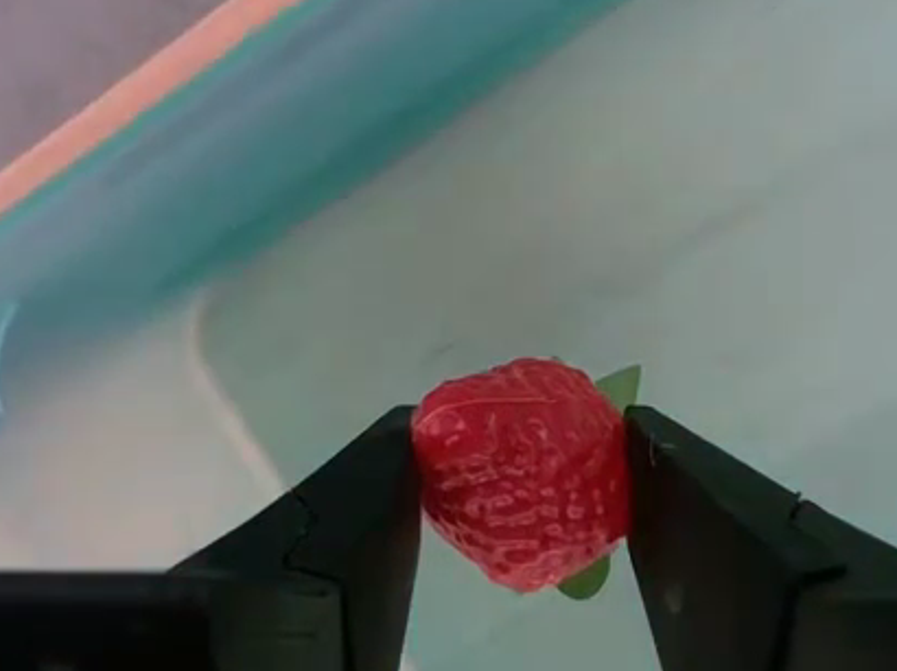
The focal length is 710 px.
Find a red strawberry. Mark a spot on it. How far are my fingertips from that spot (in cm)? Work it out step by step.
Where the fingertips would meet: pixel (525, 444), depth ≈ 11.0 cm
Red strawberry: pixel (519, 425), depth ≈ 9.1 cm
Forward = object depth - fingertip depth = 9.1 - 11.0 = -1.9 cm
Right of the fingertips ≈ -0.2 cm
Down from the fingertips ≈ -0.6 cm
Distance = sqrt(forward^2 + right^2 + down^2) = sqrt((-1.9)^2 + (-0.2)^2 + (-0.6)^2) = 2.0 cm
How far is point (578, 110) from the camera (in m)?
0.13
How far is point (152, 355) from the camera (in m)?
0.14
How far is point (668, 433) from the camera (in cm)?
9.5
